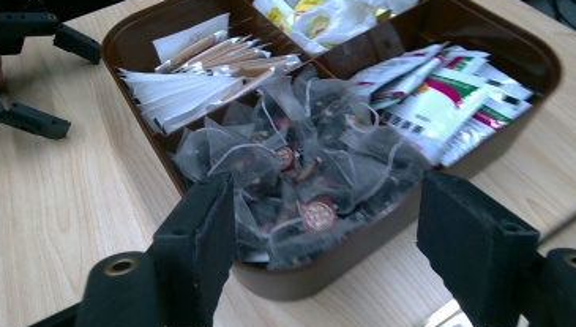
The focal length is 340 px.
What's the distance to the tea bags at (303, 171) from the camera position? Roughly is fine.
0.20 m

